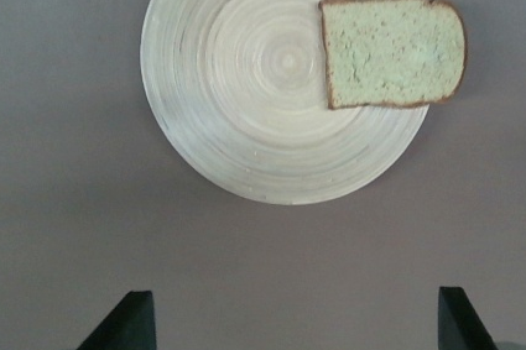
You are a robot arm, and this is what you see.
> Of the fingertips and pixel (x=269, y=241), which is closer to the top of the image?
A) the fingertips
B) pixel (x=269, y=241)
B
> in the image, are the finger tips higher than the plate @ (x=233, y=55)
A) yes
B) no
B
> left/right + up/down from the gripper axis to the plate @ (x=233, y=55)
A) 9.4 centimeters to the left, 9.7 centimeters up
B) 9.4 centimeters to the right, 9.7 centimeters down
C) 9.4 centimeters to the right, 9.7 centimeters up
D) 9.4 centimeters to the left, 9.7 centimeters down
A
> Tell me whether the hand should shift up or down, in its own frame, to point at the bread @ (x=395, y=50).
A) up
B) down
A
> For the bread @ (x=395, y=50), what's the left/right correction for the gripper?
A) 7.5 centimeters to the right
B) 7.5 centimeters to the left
A
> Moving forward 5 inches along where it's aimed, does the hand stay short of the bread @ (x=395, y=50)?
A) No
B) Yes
B
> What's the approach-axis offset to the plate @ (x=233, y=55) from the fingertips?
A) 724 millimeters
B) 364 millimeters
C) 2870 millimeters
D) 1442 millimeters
B
